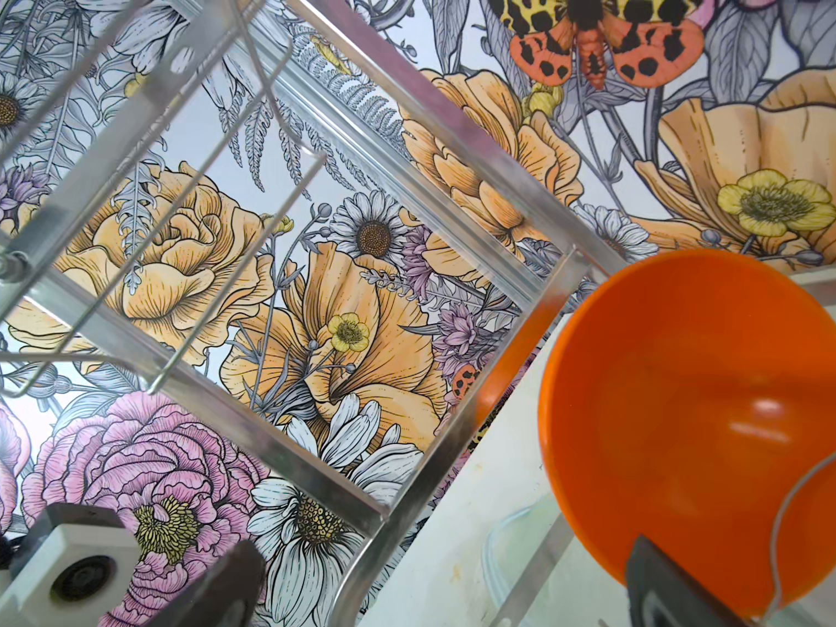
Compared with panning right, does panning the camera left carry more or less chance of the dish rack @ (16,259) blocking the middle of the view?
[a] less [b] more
[b] more

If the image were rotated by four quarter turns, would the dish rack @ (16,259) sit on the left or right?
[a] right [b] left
[b] left

